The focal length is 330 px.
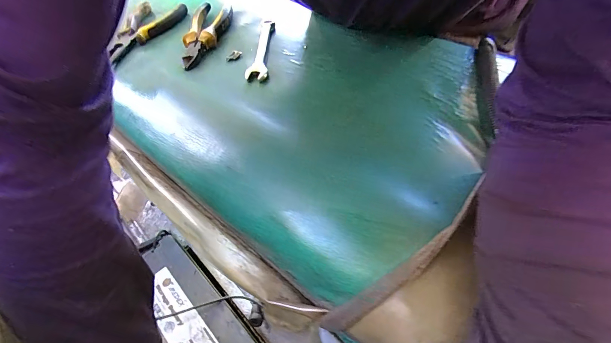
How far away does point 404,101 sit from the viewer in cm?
33.9

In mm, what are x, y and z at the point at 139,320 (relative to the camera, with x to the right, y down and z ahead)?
(-152, 137, 299)

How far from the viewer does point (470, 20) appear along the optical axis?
1.547ft

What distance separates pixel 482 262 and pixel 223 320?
39.0cm

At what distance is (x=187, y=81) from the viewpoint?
397 millimetres

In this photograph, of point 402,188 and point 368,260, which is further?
point 402,188

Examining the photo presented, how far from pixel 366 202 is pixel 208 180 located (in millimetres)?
151

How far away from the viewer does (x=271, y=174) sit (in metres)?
0.288

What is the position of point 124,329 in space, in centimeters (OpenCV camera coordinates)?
(-15.6, 13.6, 28.1)

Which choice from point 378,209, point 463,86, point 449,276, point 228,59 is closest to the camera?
point 449,276

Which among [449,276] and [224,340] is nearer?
[449,276]

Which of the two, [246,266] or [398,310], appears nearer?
[398,310]

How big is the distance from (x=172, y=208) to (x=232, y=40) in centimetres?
24.7

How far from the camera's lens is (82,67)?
207 millimetres

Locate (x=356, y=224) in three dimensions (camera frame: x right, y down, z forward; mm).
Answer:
(39, 40, 250)

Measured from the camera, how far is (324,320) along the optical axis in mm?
255

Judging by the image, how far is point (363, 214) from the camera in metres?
0.255

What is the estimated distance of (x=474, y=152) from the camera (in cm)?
29.8

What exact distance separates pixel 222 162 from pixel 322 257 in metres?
0.136

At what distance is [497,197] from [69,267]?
0.313 meters

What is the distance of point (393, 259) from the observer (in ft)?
0.764

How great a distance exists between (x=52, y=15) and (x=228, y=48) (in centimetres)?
27.8

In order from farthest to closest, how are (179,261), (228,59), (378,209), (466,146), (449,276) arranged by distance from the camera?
(179,261) → (228,59) → (466,146) → (378,209) → (449,276)
